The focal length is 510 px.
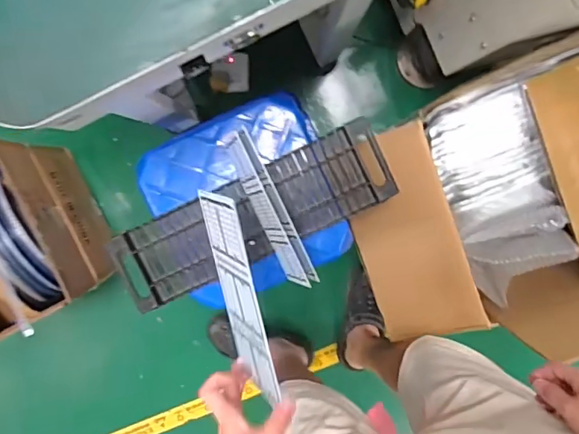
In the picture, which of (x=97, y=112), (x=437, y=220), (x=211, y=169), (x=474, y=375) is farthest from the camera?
(x=437, y=220)

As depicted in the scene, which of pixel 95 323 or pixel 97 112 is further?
pixel 95 323

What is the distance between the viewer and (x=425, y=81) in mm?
1277

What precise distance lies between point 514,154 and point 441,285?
282mm

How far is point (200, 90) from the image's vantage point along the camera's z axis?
1221 millimetres

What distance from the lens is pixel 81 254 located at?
3.516 ft

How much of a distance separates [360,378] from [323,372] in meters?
0.098

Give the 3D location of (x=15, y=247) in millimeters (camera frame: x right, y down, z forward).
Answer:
(-554, 61, 987)

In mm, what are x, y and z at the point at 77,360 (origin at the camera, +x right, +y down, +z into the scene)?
(-604, 407, 1399)

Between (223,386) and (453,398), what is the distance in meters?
0.327

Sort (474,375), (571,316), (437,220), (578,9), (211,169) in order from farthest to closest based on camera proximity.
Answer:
(571,316) → (437,220) → (211,169) → (474,375) → (578,9)

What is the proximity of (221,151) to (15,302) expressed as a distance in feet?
1.687

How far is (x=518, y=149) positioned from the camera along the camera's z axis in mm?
978

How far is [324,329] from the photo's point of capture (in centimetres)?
134.8

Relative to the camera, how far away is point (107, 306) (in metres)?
1.313

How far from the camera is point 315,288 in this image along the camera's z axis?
1328 millimetres

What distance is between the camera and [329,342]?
4.412ft

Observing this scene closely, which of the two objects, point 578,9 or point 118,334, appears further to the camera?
point 118,334

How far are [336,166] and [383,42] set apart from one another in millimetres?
586

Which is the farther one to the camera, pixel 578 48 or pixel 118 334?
pixel 118 334

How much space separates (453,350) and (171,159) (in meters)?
0.534

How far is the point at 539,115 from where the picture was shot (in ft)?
3.143

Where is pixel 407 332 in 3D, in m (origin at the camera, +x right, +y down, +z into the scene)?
(0.225, 0.227, 1.012)
